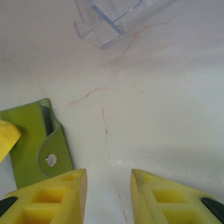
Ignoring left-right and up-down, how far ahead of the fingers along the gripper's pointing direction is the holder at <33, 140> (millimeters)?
76 mm

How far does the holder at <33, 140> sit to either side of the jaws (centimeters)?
7.3 cm to the left

